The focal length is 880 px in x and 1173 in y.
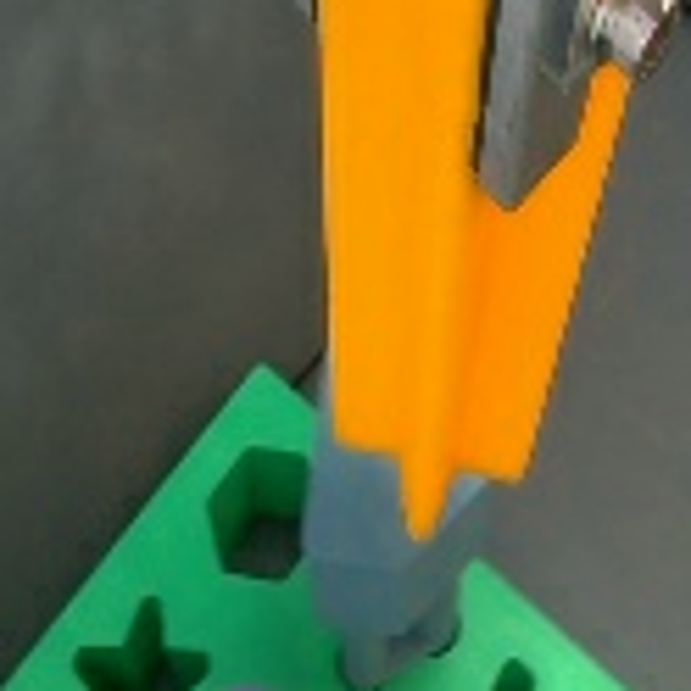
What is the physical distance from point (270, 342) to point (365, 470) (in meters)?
0.192

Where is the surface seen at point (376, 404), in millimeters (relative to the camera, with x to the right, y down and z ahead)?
(7, 9, 193)

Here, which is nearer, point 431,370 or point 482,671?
point 431,370

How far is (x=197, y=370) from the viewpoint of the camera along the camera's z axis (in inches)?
17.75

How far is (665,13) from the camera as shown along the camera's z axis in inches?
4.31

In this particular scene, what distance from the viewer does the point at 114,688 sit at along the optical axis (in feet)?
1.277

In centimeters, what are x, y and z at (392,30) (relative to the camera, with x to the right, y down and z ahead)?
(0.7, -3.7, 13.4)

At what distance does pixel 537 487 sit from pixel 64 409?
235mm

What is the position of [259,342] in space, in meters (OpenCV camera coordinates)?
(-0.045, -0.002, 0.468)

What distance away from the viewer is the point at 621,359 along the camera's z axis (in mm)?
486

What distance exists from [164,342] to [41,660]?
0.410 feet

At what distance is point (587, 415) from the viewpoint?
1.544ft

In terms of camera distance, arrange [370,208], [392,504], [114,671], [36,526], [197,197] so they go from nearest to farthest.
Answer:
[370,208] → [392,504] → [114,671] → [36,526] → [197,197]

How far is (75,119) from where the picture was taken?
0.415m

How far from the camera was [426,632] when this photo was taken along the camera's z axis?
0.351 m

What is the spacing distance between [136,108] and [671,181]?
332 millimetres

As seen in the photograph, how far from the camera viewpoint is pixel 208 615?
1.234 ft

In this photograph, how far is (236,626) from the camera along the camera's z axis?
374 mm

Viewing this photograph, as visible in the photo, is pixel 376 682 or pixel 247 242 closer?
pixel 376 682

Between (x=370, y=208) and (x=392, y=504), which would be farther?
(x=392, y=504)

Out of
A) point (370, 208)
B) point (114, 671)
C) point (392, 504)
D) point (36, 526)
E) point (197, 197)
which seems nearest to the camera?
point (370, 208)

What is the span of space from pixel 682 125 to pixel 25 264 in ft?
1.358
